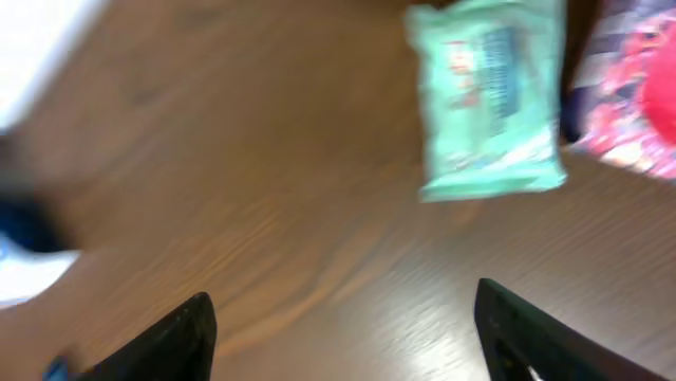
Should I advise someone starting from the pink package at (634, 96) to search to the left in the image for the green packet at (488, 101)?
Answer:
Yes.
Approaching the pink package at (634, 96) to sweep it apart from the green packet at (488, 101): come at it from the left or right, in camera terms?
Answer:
Left.
